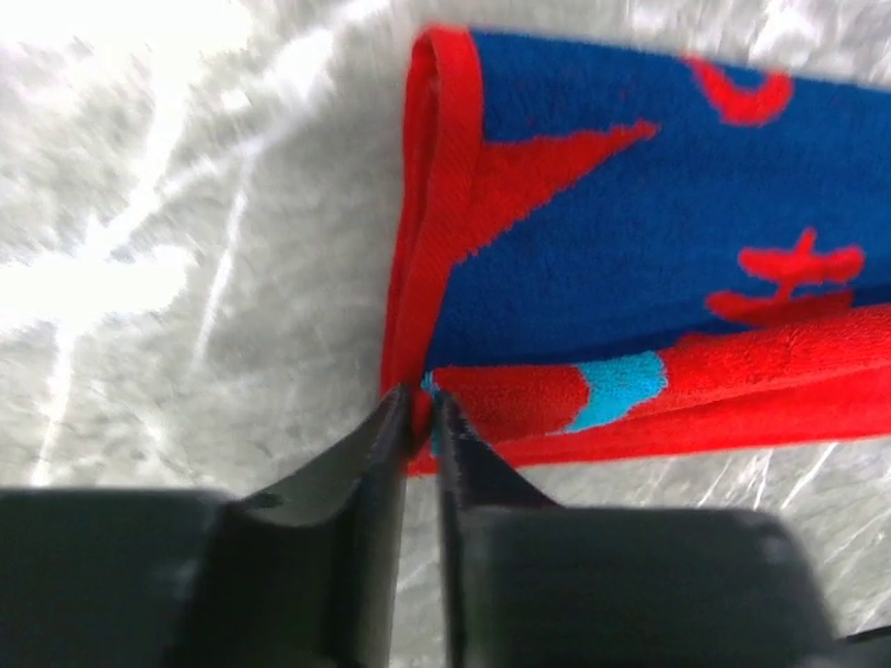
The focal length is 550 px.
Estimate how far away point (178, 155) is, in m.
0.127
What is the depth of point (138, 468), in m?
0.152
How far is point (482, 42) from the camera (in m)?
0.125
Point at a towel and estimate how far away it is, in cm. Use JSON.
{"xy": [642, 260], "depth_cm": 16.0}
